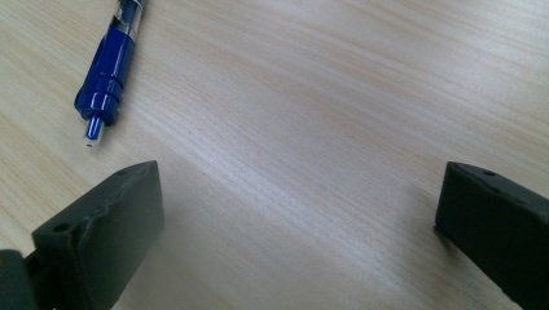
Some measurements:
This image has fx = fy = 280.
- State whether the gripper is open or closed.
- The gripper is open.
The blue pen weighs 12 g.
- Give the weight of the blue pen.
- 12 g
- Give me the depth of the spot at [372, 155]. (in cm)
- 11.3 centimetres from the camera.
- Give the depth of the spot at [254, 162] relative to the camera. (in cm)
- Approximately 11.1 centimetres.
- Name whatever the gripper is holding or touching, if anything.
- Nothing
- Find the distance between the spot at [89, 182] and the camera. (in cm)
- Looks like 10.7 centimetres.
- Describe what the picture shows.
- A blue pen lies on a light wood-grain surface, with two dark gripper fingers at the lower left and right edges.
